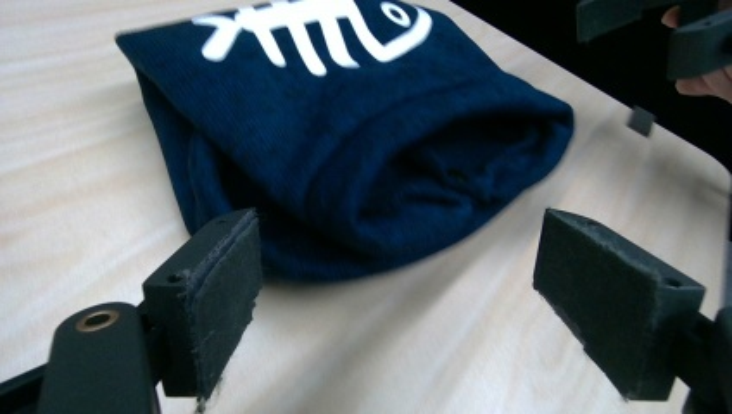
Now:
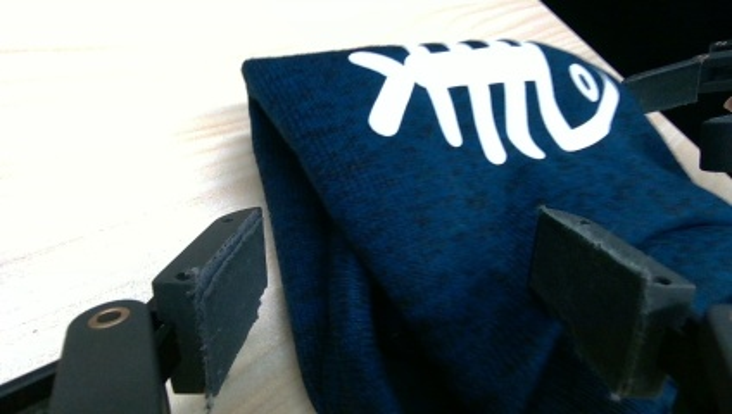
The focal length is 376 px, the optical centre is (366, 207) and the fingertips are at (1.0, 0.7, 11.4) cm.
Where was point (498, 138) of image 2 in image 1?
[318, 58]
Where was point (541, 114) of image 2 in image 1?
[357, 39]
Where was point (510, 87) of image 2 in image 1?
[325, 24]
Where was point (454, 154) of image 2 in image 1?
[281, 72]
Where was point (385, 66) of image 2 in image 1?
[219, 22]
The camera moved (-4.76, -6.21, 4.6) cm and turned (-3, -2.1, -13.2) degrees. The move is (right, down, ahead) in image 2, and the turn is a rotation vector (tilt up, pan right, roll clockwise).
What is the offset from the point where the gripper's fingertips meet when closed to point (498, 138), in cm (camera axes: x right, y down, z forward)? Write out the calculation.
In image 1: (318, 58)
Lens distortion: small
Without the rotation = (318, 58) rotated by (3, 2.1, 13.2) degrees = (369, 30)
Shift in x = 369 − 498 = -129 px
Pixels from centre = 369 − 366 = 3 px
Depth = (focal length × move right − pixels from centre × move ahead) ÷ shift = (376 × (-4.76) − 3 × 4.6) ÷ (-129) = (-1789.76 − 13.8) ÷ (-129) = -1803.56 ÷ (-129) = 14.0 cm
Right of the camera = (x − centre x) × depth ÷ focal length = (498 − 366) × 14.0 ÷ 376 = 4.9 cm
Down from the camera = (y − centre y) × depth ÷ focal length = (138 − 207) × 14.0 ÷ 376 = -2.6 cm
Offset = (right, down, depth) − fingertips = (4.9, -2.6, 14.0) − (1.0, 0.7, 11.4) = (3.9, -3.3, 2.6) cm
Between the fingers? no
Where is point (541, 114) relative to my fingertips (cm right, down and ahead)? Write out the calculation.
In image 1: (357, 39)
Lens distortion: small
Without the rotation = (357, 39) rotated by (3, 2.1, 13.2) degrees = (413, 19)
Shift in x = 413 − 541 = -128 px
Pixels from centre = 413 − 366 = 47 px
Depth = (focal length × move right − pixels from centre × move ahead) ÷ shift = (376 × (-4.76) − 47 × 4.6) ÷ (-128) = (-1789.76 − 216.2) ÷ (-128) = -2005.96 ÷ (-128) = 15.7 cm
Right of the camera = (x − centre x) × depth ÷ focal length = (541 − 366) × 15.7 ÷ 376 = 7.3 cm
Down from the camera = (y − centre y) × depth ÷ focal length = (114 − 207) × 15.7 ÷ 376 = -3.9 cm
Offset = (right, down, depth) − fingertips = (7.3, -3.9, 15.7) − (1.0, 0.7, 11.4) = (6.3, -4.6, 4.3) cm
Between the fingers? no
